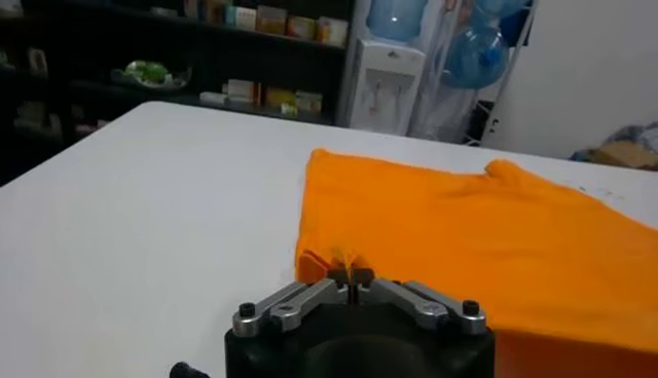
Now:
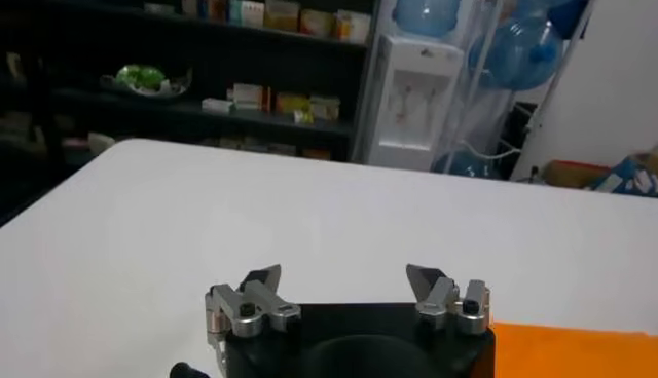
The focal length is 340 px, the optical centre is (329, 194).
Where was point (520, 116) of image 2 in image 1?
[482, 113]
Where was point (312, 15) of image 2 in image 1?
[297, 21]
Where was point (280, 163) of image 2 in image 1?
[255, 120]
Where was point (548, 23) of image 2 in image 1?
[498, 31]
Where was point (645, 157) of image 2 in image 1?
[593, 152]
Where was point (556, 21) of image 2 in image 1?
[504, 30]
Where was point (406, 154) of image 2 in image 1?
hidden
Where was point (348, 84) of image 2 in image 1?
[330, 82]
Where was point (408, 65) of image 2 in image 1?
[378, 65]
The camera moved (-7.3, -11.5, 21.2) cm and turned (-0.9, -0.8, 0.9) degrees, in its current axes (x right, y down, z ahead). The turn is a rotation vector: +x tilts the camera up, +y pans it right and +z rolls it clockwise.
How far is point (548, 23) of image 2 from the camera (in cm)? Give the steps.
Same point in image 1: (498, 31)
Lens distortion: small
Without the rotation = (498, 31) rotated by (0.9, 0.8, -0.9) degrees = (503, 20)
Shift in x = 503 - 548 = -45 px
Pixels from centre = 503 - 329 = 174 px
Depth = (focal length · move right - pixels from centre · move ahead) / shift = (340 · (-7.3) - 174 · 21.2) / (-45) = (-2482 - 3688.8) / (-45) = -6170.8 / (-45) = 137.1 cm
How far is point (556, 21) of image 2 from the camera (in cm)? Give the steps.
Same point in image 1: (504, 30)
Lens distortion: small
Without the rotation = (504, 30) rotated by (0.9, 0.8, -0.9) degrees = (509, 19)
Shift in x = 509 - 556 = -47 px
Pixels from centre = 509 - 329 = 180 px
Depth = (focal length · move right - pixels from centre · move ahead) / shift = (340 · (-7.3) - 180 · 21.2) / (-47) = (-2482 - 3816) / (-47) = -6298 / (-47) = 134.0 cm
